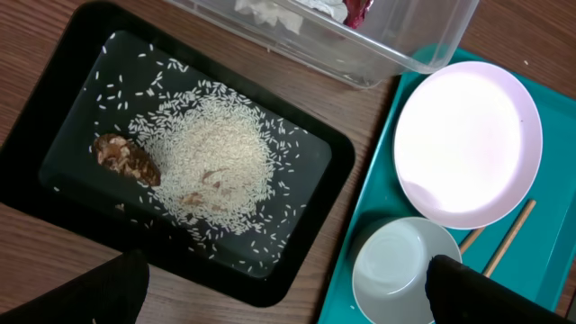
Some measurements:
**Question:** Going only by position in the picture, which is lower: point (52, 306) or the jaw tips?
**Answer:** point (52, 306)

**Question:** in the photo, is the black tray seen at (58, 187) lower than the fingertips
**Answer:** no

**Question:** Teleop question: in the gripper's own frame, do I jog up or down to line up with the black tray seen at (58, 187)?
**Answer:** down

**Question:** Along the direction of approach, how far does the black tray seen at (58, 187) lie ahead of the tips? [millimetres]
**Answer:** around 163mm

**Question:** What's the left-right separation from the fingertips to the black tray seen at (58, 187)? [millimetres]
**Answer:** 217mm to the left

